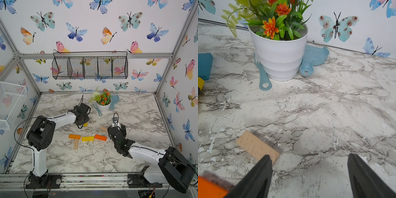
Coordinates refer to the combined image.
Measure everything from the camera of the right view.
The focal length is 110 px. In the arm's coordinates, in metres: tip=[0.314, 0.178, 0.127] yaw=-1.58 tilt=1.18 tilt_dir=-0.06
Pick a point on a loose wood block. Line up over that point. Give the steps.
Loose wood block: at (257, 146)
Going straight down, the gripper lands at: (298, 180)
Gap right in the image ≈ -0.074 m
Gap up in the image ≈ 0.041 m
Image right, in the arm's axes = (cos(yaw), sin(yaw)) = (cos(-1.58), sin(-1.58)) = (-0.009, -1.000)
Image up, in the arm's axes = (-sin(yaw), cos(yaw)) = (1.000, -0.009)
Move = gap right * image right + gap up * image up = -0.074 * (-0.009, -1.000) + 0.041 * (1.000, -0.009) = (0.042, 0.074) m
Goal = tip + move = (0.314, 0.178) + (0.042, 0.074) = (0.356, 0.252) m
Length of the move = sqrt(0.042^2 + 0.074^2) = 0.085 m
Lined up already (within 0.02 m)? 0.085 >= 0.02, so no
